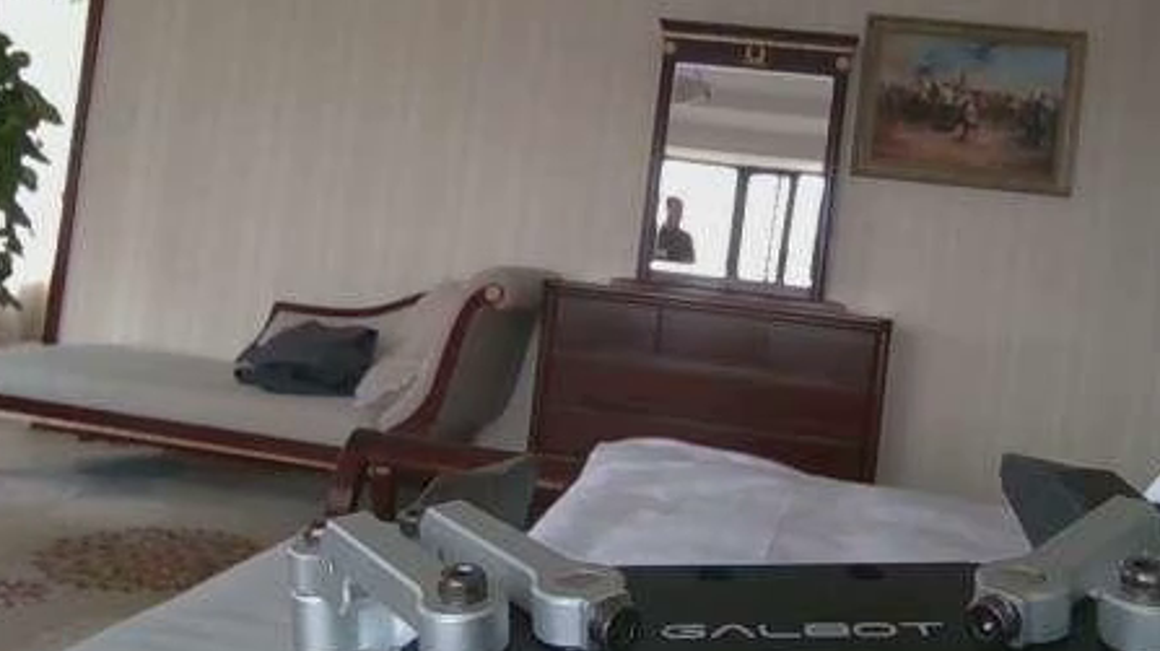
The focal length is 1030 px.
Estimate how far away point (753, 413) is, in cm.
330.0
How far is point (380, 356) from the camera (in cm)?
353.5
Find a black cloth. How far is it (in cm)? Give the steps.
Position in the image: (310, 359)
Edge pixels: (243, 354), (372, 360)
Size in pixels = √((372 − 243)² + (360 − 354)²) = 129 px
Real size ≈ 44.1 cm
Distance from the camera = focal length × real size ÷ size in pixels = 1030 × 44.1 ÷ 129 = 352.1 cm
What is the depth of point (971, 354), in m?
3.712
